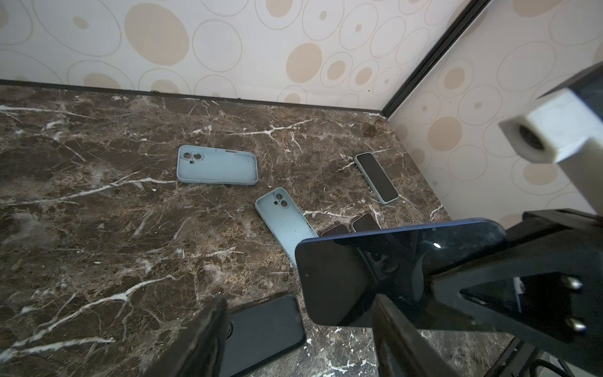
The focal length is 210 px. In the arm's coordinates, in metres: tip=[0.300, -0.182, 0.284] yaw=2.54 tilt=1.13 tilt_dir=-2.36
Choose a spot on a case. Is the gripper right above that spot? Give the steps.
Case: at (206, 165)
Going straight down, the gripper lands at: (226, 340)
Error right in the image: about -0.090 m
Error up in the image: about 0.268 m
Image right, in the arm's axes = (cos(yaw), sin(yaw)) = (cos(2.54), sin(2.54)) = (-0.824, 0.566)
Image up, in the arm's axes = (-sin(yaw), cos(yaw)) = (-0.566, -0.824)
Move = error right * image right + error up * image up = -0.090 * (-0.824, 0.566) + 0.268 * (-0.566, -0.824) = (-0.078, -0.272) m
Target = tip + move = (0.300, -0.182) + (-0.078, -0.272) = (0.222, -0.454) m
Distance to move = sqrt((-0.078)^2 + (-0.272)^2) = 0.283 m
Lined up (within 0.02 m)? 0.283 >= 0.02, so no
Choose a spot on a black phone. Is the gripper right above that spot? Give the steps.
Black phone: at (365, 223)
Going straight down, the gripper lands at: (226, 340)
Error right in the image: about 0.269 m
Error up in the image: about 0.213 m
Image right, in the arm's axes = (cos(yaw), sin(yaw)) = (cos(2.54), sin(2.54)) = (-0.824, 0.566)
Image up, in the arm's axes = (-sin(yaw), cos(yaw)) = (-0.566, -0.824)
Move = error right * image right + error up * image up = 0.269 * (-0.824, 0.566) + 0.213 * (-0.566, -0.824) = (-0.342, -0.023) m
Target = tip + move = (0.300, -0.182) + (-0.342, -0.023) = (-0.042, -0.205) m
Distance to move = sqrt((-0.342)^2 + (-0.023)^2) = 0.343 m
Lined up (within 0.02 m)? 0.343 >= 0.02, so no
